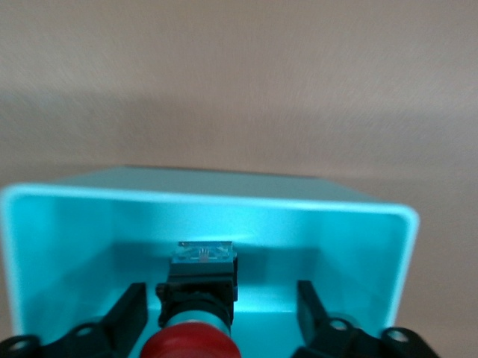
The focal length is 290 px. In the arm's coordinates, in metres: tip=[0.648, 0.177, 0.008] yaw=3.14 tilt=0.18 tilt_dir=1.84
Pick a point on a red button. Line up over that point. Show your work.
Red button: at (196, 328)
Going straight down, the gripper lands at: (223, 291)
Offset right in the image: about -0.009 m
Offset up in the image: about 0.024 m (measured in the arm's xy plane; from this camera angle, the point appears below the landing spot)
Image right, in the arm's axes = (cos(yaw), sin(yaw)) = (cos(3.14), sin(3.14)) = (-1.000, 0.002)
Image up, in the arm's axes = (-sin(yaw), cos(yaw)) = (-0.002, -1.000)
Move = offset right * image right + offset up * image up = -0.009 * (-1.000, 0.002) + 0.024 * (-0.002, -1.000) = (0.009, -0.024) m
Target = tip + move = (0.648, 0.177) + (0.009, -0.024) = (0.657, 0.153) m
Length of the move = sqrt(0.009^2 + (-0.024)^2) = 0.026 m
Already lined up (within 0.02 m)? 0.026 >= 0.02, so no
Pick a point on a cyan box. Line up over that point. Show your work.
Cyan box: at (67, 215)
Going straight down, the gripper lands at: (223, 291)
Offset right in the image: about -0.068 m
Offset up in the image: about 0.056 m
Image right, in the arm's axes = (cos(yaw), sin(yaw)) = (cos(3.14), sin(3.14)) = (-1.000, 0.002)
Image up, in the arm's axes = (-sin(yaw), cos(yaw)) = (-0.002, -1.000)
Move = offset right * image right + offset up * image up = -0.068 * (-1.000, 0.002) + 0.056 * (-0.002, -1.000) = (0.068, -0.056) m
Target = tip + move = (0.648, 0.177) + (0.068, -0.056) = (0.716, 0.121) m
Length of the move = sqrt(0.068^2 + (-0.056)^2) = 0.088 m
Already lined up (within 0.02 m)? 0.088 >= 0.02, so no
